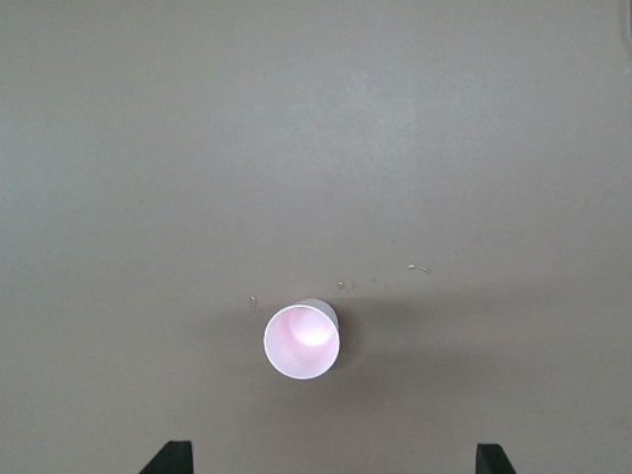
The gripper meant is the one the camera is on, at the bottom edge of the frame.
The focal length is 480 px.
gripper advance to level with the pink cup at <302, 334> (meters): 0.376
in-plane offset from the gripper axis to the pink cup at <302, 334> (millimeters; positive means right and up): [-64, -41]
